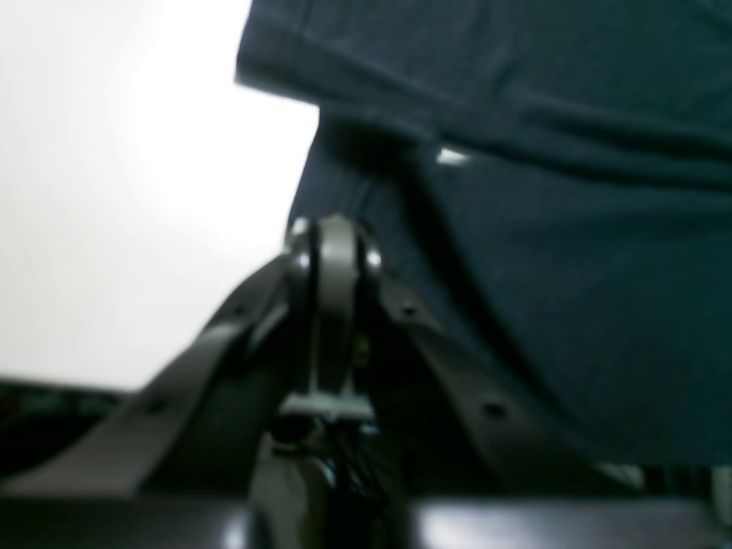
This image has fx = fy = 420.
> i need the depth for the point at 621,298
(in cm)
19 centimetres
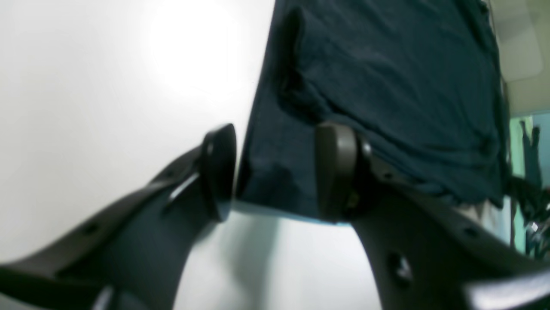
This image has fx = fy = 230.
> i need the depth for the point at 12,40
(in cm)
7 centimetres
